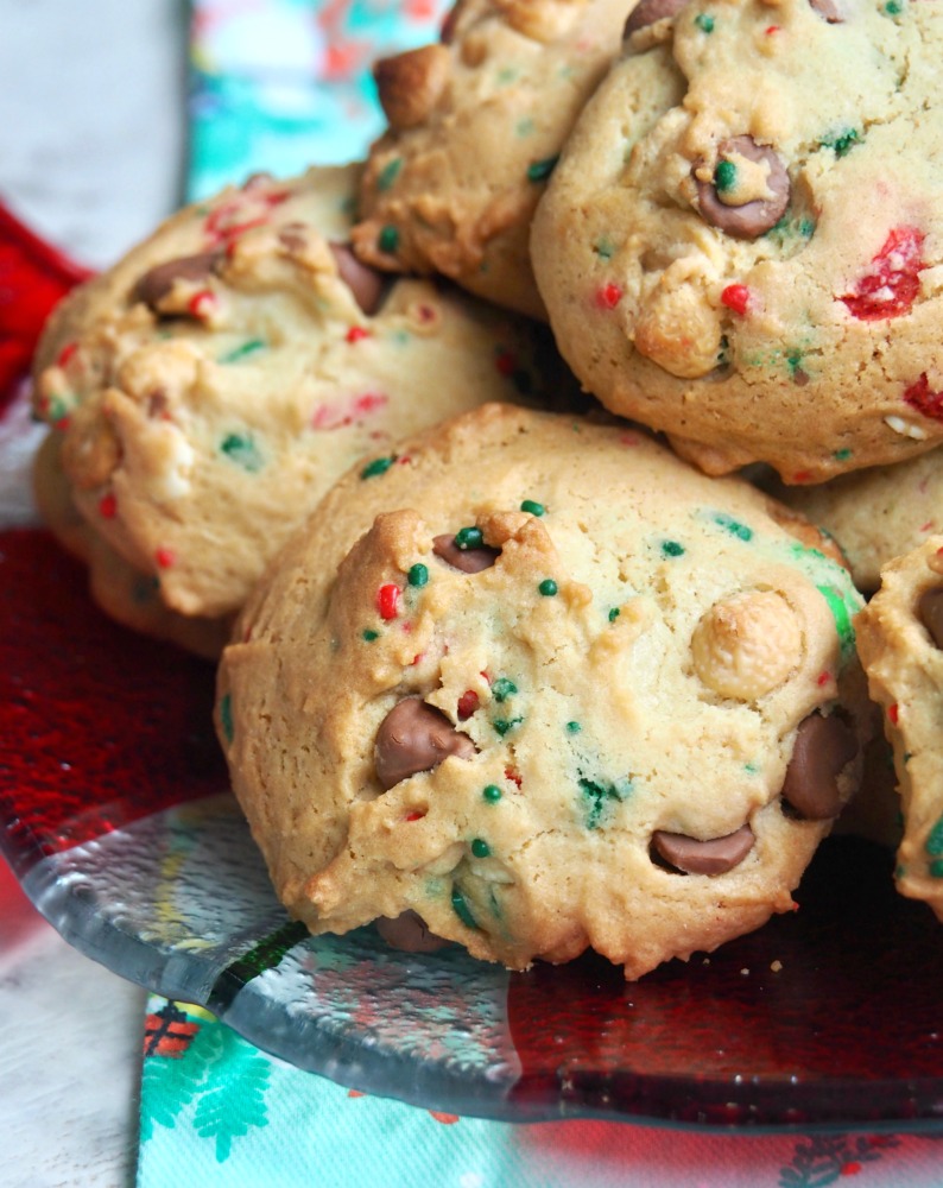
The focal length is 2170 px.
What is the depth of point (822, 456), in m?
0.223
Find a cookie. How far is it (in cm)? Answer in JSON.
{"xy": [544, 700], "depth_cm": 21.1}
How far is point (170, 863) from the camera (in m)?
0.238
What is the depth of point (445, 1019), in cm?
20.9
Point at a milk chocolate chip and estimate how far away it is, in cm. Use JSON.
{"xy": [818, 766], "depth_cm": 21.2}
